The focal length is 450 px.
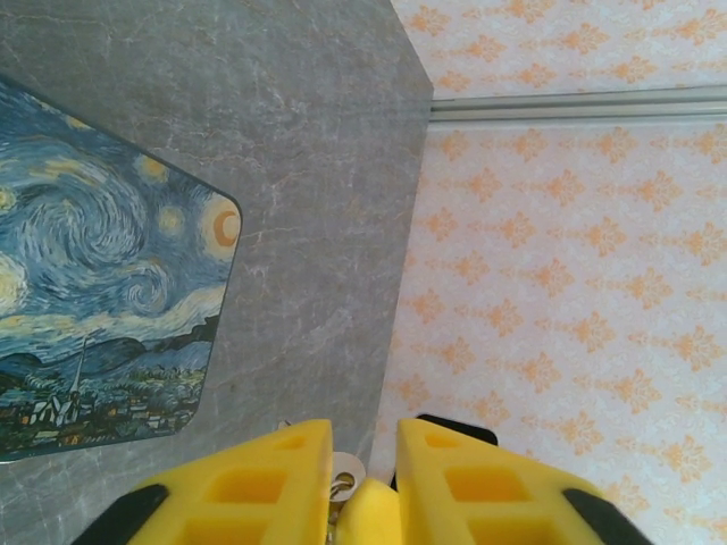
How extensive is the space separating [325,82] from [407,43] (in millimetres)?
238

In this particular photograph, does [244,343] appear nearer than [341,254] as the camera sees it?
Yes

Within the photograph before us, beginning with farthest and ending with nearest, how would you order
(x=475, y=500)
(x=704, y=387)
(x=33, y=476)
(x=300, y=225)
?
(x=704, y=387) → (x=300, y=225) → (x=33, y=476) → (x=475, y=500)

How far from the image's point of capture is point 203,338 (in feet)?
0.781

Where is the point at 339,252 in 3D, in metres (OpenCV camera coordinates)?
(-0.022, -0.024, 0.515)

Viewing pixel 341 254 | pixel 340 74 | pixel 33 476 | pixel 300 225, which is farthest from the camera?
pixel 341 254

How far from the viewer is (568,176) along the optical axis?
688 millimetres

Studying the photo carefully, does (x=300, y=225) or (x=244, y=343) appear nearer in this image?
(x=244, y=343)

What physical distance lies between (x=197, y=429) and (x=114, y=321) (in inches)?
7.38

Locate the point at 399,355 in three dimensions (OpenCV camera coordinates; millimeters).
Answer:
(69, 138, 749)

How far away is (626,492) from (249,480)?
0.686 meters

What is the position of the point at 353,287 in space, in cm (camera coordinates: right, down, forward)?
(-0.5, 1.8, 56.0)

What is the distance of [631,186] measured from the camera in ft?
2.129

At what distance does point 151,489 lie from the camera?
2.49 inches

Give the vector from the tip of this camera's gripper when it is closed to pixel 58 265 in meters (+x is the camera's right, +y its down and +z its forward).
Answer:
(-0.114, -0.038, 0.073)

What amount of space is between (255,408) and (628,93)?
0.665m

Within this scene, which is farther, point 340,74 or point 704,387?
point 704,387

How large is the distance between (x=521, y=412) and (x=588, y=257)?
0.251 meters

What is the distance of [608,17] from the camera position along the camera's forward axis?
52.6cm

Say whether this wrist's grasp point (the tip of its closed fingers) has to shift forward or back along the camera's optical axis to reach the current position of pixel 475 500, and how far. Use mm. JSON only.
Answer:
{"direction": "back", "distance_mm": 21}

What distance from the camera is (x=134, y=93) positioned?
26.5cm

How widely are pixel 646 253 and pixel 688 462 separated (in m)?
0.277

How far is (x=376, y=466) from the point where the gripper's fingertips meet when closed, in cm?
67.8

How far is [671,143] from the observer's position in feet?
2.089

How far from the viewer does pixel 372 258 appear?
0.599 m

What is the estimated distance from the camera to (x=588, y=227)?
664 millimetres

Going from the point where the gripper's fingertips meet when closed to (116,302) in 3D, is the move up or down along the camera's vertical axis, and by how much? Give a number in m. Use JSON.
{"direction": "up", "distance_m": 0.022}
